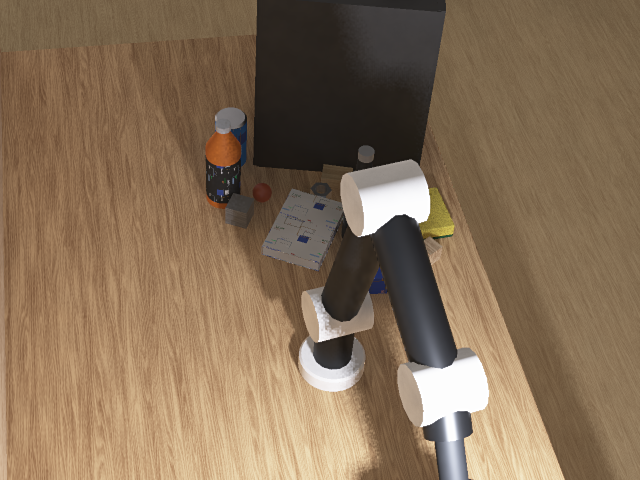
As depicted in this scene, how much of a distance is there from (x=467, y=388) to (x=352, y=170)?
90.6 centimetres

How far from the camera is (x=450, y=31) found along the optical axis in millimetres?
3985

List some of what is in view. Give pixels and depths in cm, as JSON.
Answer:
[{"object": "bottle", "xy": [222, 165], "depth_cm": 227.3}, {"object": "nut", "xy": [321, 188], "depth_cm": 240.4}]

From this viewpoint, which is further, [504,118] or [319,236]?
[504,118]

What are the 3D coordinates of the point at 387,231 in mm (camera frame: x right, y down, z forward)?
(94, -12, 1610)

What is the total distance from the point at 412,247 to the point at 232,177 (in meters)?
0.769

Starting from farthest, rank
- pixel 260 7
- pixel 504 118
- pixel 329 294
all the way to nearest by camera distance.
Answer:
pixel 504 118
pixel 260 7
pixel 329 294

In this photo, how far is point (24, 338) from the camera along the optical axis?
2.109m

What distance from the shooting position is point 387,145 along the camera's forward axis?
2.389 metres

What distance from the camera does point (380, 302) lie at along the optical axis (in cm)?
221.8

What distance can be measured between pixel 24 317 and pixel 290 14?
0.748m

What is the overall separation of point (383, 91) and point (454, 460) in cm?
89.2

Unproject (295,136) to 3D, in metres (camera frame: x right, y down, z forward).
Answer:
(-0.050, -0.213, 2.384)

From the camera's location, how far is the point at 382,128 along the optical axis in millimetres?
2355

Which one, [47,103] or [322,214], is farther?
[47,103]

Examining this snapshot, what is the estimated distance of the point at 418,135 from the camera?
236.4cm

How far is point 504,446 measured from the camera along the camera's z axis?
6.607 ft

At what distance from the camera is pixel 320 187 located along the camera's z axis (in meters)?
2.402
